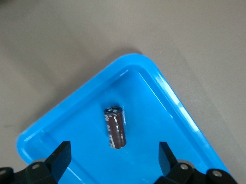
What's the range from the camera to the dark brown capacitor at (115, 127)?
0.22 m
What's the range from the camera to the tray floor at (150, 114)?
0.24 m
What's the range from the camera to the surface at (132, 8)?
0.20 m
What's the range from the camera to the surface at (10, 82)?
0.24 m
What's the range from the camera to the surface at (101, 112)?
0.24 m
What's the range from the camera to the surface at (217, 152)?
0.26 m
